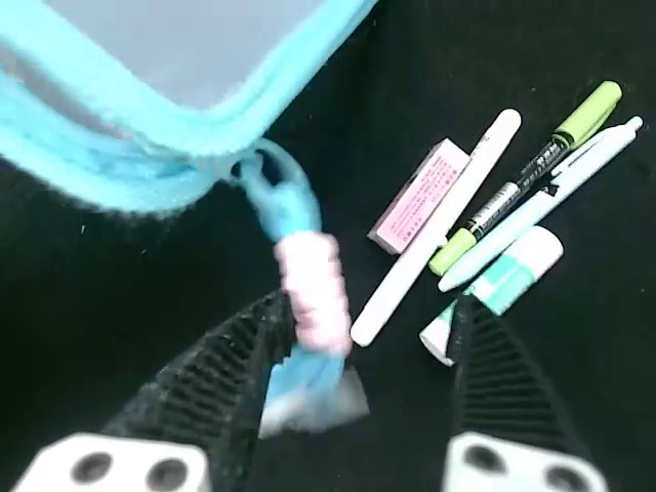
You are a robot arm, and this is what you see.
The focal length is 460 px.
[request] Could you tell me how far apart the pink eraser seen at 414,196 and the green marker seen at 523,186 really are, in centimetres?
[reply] Approximately 6 centimetres.
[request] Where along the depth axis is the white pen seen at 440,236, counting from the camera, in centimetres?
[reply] Approximately 23 centimetres.
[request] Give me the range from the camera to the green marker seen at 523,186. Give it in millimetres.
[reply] Approximately 241 millimetres.
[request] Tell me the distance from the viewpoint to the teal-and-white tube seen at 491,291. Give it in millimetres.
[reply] Approximately 224 millimetres.
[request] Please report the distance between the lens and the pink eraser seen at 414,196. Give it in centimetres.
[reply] Approximately 23 centimetres.
